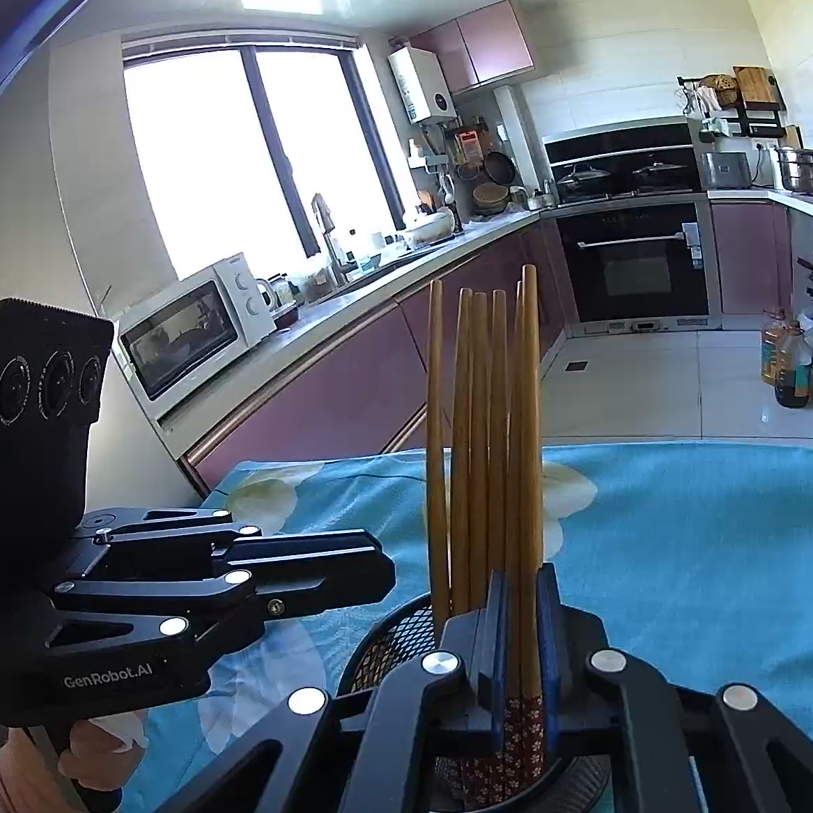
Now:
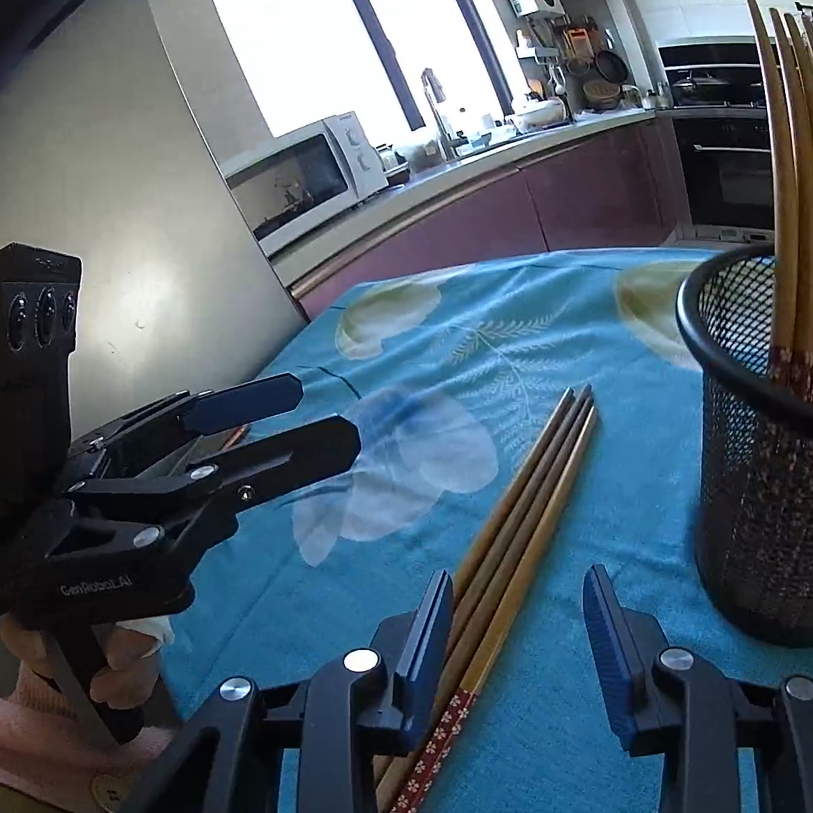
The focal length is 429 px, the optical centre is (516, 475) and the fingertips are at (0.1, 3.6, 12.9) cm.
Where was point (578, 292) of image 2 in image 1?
[397, 507]
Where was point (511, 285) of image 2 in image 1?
[347, 496]
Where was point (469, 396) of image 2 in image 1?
[309, 620]
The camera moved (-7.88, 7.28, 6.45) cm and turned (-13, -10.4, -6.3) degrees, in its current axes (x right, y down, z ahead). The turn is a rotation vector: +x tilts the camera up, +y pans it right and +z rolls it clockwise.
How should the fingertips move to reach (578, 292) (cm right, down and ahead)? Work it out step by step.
Same point in image 1: (397, 507)
Lens distortion: too large to triangulate
Estimated depth ≈ 28.9 cm
Right of the camera ≈ 4.5 cm
Down from the camera ≈ -13.3 cm
From the fingertips = (right, down, depth) - fingertips = (4.5, -13.3, 28.9) - (0.1, 3.6, 12.9) = (4.4, -16.9, 16.0) cm
If I closed now, would that point be between the fingertips? no
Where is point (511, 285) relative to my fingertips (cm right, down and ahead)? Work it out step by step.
Same point in image 1: (347, 496)
Lens distortion: too large to triangulate
Estimated depth ≈ 31.9 cm
Right of the camera ≈ -0.4 cm
Down from the camera ≈ -15.2 cm
From the fingertips = (right, down, depth) - fingertips = (-0.4, -15.2, 31.9) - (0.1, 3.6, 12.9) = (-0.5, -18.8, 19.0) cm
If I closed now, would that point be between the fingertips? no
